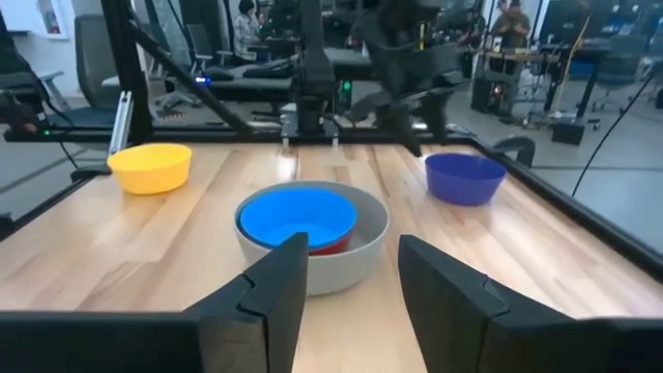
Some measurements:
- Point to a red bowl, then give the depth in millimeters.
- [333, 248], 313 mm
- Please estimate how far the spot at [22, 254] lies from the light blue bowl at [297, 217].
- 308 mm
